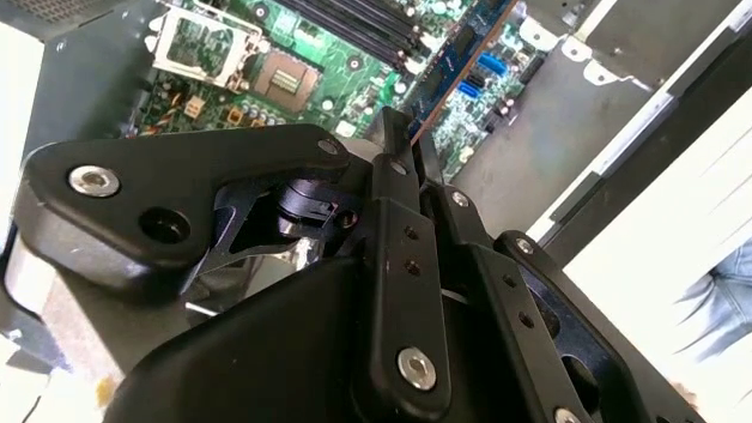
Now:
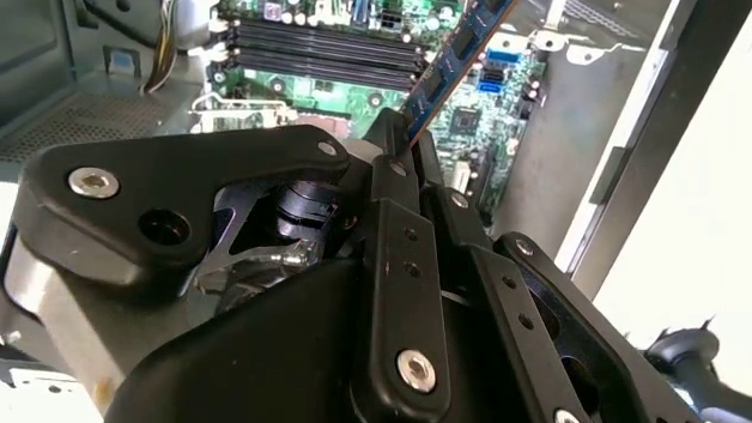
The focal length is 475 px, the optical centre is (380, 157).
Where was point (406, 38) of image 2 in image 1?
[409, 12]
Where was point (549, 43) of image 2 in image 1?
[573, 52]
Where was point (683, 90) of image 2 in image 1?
[671, 138]
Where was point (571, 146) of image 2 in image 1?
[531, 168]
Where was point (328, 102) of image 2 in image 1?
[307, 47]
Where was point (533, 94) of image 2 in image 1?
[504, 110]
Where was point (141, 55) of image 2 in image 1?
out of view
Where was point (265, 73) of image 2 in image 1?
out of view
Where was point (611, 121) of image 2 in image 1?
[582, 153]
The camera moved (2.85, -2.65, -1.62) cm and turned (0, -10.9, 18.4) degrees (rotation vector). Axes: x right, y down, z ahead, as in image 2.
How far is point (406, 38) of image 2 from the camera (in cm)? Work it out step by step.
In image 1: (409, 12)
Lens distortion: small
Corrected for the turn = (409, 12) rotated by (0, 10.9, -18.4) degrees = (451, -7)
Shift in x = 451 - 406 = 45 px
Pixels from centre = 451 - 380 = 71 px
Depth = (focal length × move right - pixels from centre × move ahead) / shift = (475 × 2.85 - 71 × (-1.62)) / 45 = (1353.75 - (-115.02)) / 45 = 1468.77 / 45 = 32.6 cm
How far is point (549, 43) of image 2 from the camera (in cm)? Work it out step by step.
In image 1: (573, 52)
Lens distortion: small
Corrected for the turn = (573, 52) rotated by (0, 10.9, -18.4) degrees = (637, -34)
Shift in x = 637 - 549 = 88 px
Pixels from centre = 637 - 380 = 257 px
Depth = (focal length × move right - pixels from centre × move ahead) / shift = (475 × 2.85 - 257 × (-1.62)) / 88 = (1353.75 - (-416.34)) / 88 = 1770.09 / 88 = 20.1 cm
